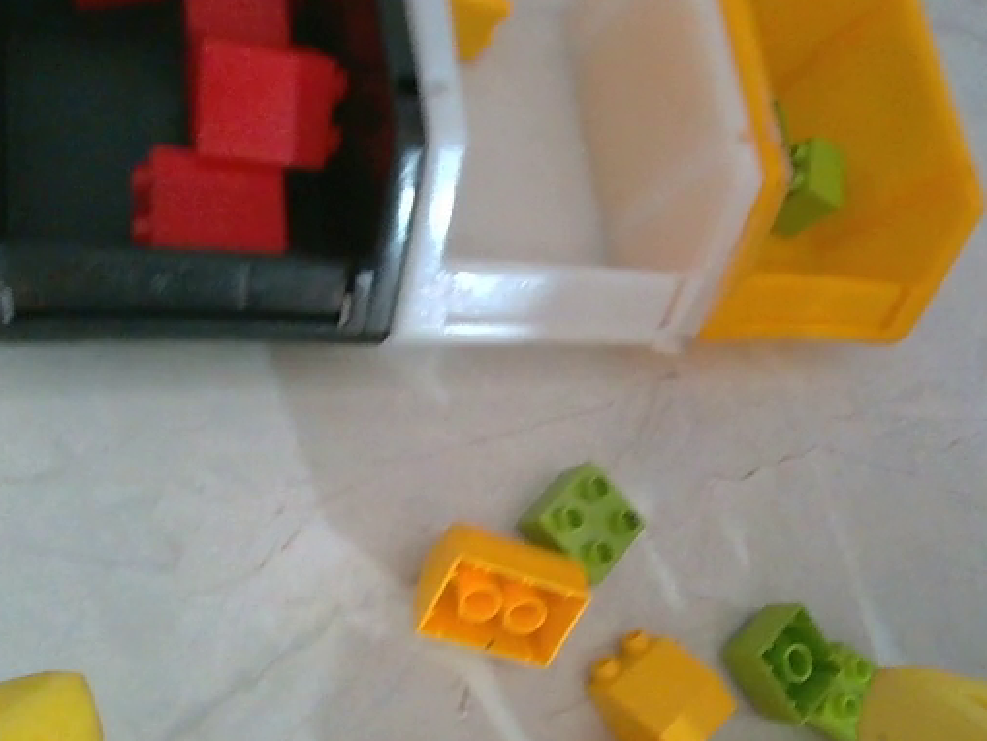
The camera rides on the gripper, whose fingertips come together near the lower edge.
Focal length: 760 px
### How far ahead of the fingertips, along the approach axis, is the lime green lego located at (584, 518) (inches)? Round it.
Approximately 6 in.

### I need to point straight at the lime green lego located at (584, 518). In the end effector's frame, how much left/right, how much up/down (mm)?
You'd move 38 mm right and 72 mm down.

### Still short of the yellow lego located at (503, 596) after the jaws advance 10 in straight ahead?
no

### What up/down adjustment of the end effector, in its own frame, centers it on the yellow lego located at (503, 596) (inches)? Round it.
You'd move 3 in down.

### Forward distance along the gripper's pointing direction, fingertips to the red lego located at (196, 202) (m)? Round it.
About 0.16 m, forward only.

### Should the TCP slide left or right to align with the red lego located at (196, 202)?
Left, as far as I can tell.

